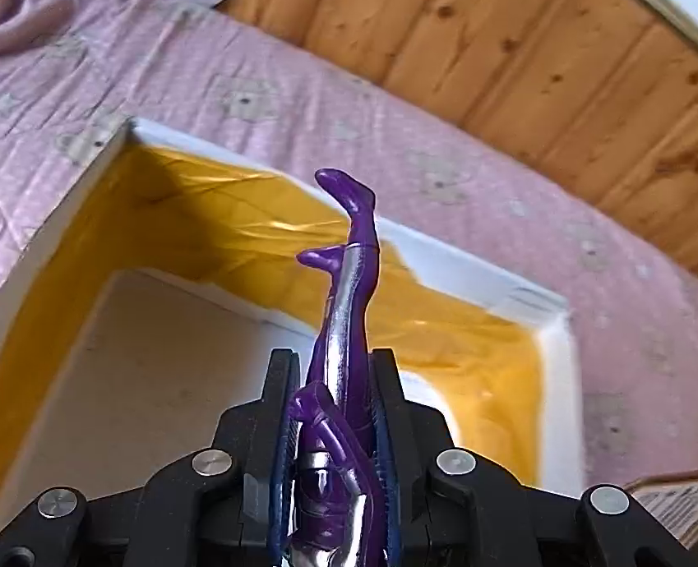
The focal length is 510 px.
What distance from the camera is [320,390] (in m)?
0.097

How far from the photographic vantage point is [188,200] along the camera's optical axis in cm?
22.0

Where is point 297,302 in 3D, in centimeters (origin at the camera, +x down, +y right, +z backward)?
(1.1, -2.8, -27.7)

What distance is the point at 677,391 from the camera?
1.409 ft

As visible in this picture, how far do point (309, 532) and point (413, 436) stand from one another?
0.026 metres

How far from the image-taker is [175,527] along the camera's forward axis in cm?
6.2

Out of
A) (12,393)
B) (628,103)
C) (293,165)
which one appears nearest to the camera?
(12,393)

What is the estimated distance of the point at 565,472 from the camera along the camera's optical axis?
0.659 feet

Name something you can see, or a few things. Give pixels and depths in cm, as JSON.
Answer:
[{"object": "white box", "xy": [557, 347], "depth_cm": 23.2}]

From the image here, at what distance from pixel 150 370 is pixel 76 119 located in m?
0.194

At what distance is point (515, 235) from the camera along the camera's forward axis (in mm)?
440

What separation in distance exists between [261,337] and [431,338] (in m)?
0.098

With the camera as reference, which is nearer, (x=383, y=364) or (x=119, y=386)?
(x=383, y=364)

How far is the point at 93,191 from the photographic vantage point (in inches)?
7.16

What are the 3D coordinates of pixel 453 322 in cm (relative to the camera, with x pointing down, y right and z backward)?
(2.1, 5.4, -26.1)

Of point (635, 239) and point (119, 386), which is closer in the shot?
point (119, 386)

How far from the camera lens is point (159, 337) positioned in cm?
26.6

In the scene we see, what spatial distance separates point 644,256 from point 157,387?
1.707 feet
